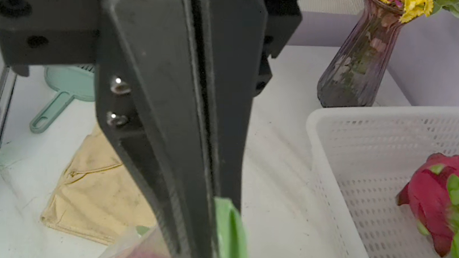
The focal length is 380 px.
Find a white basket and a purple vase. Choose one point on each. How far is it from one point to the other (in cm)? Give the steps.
White basket: pixel (369, 144), depth: about 57.9 cm
Purple vase: pixel (350, 80), depth: about 64.2 cm
Gap across the image: about 9.5 cm
Depth gap = 64.2 - 57.9 = 6.3 cm
Distance = sqrt(gap across the image^2 + depth gap^2) = sqrt(9.5^2 + 6.3^2) = 11.4 cm
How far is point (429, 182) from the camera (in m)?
0.499
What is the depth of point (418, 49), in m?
0.779
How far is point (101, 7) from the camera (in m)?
0.099
